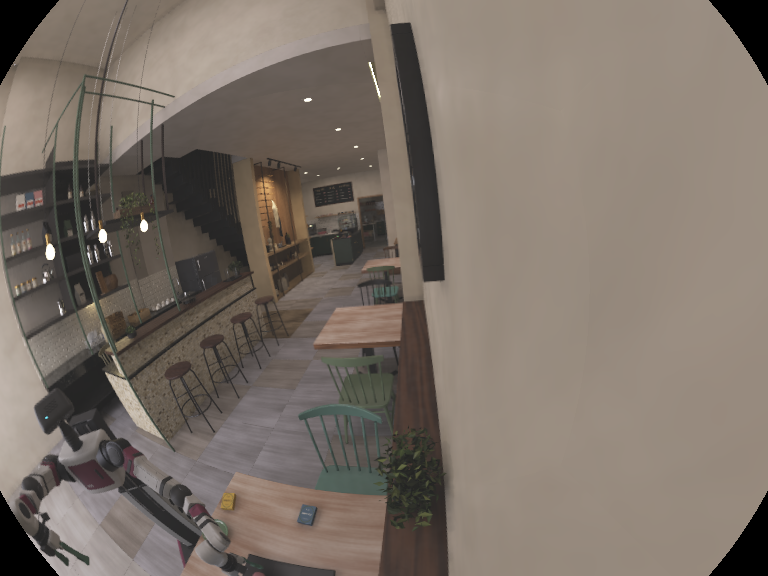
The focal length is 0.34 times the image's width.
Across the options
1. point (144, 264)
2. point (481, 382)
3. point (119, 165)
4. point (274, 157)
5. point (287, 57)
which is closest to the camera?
point (481, 382)

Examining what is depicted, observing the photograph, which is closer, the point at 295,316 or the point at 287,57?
the point at 287,57

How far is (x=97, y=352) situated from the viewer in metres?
1.793

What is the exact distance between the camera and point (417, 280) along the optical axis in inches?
79.56

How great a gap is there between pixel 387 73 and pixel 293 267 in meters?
6.553

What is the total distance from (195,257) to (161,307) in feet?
3.805

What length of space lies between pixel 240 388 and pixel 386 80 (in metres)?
3.470

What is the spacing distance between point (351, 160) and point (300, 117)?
4400mm

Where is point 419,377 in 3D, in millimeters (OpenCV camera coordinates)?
(164, 413, 1154)

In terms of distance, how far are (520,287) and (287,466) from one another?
2.256m

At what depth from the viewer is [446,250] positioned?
40.9 cm

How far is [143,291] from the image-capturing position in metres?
3.141

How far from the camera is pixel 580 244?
6.5 cm

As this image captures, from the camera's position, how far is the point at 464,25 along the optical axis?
4.08 inches

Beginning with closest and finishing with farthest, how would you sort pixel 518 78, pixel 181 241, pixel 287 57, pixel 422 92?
pixel 518 78, pixel 422 92, pixel 287 57, pixel 181 241

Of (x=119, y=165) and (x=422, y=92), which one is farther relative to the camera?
(x=119, y=165)

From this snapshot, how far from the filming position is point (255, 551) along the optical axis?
0.515 metres

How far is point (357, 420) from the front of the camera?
2150 millimetres

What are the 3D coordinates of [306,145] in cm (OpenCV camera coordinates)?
(-161.9, -297.7, 474.9)

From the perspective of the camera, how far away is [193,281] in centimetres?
409.8

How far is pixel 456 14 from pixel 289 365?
348.8cm

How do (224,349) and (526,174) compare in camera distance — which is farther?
(224,349)

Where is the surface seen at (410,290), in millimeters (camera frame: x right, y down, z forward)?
(209, 20, 2052)
